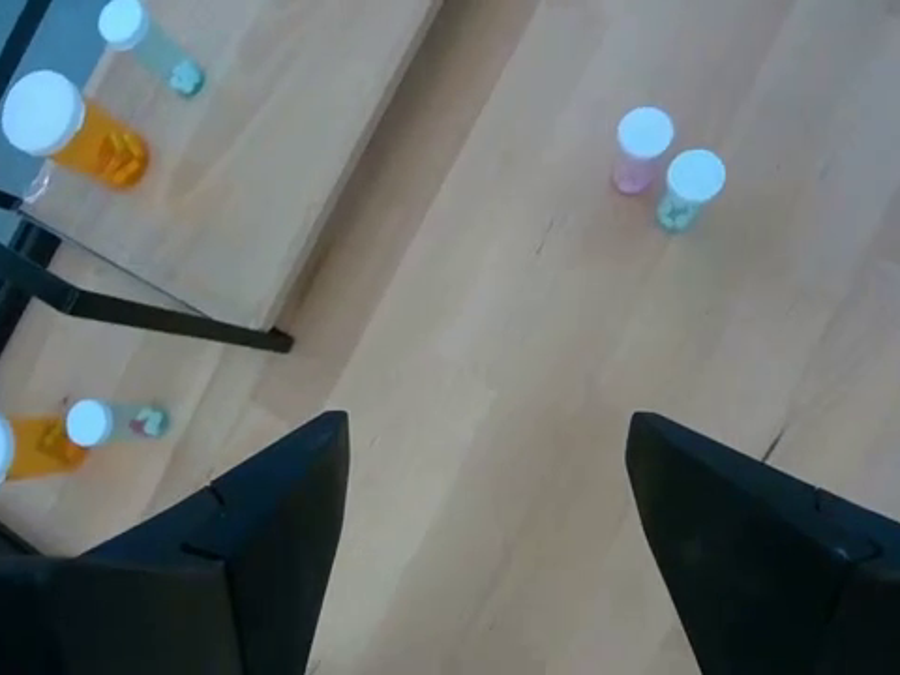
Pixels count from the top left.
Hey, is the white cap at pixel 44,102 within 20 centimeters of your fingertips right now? No.
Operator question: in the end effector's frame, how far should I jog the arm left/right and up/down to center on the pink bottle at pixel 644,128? Right by 9.5 centimeters, up by 5.3 centimeters.
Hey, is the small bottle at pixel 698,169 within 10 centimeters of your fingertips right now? No.
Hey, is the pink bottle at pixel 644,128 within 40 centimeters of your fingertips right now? Yes.
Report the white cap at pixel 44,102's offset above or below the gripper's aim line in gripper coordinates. Up by 6.7 centimeters.
